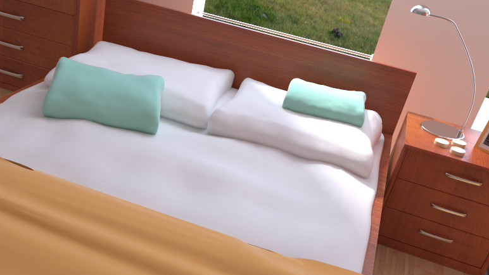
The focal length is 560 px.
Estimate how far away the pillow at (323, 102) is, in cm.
224.6
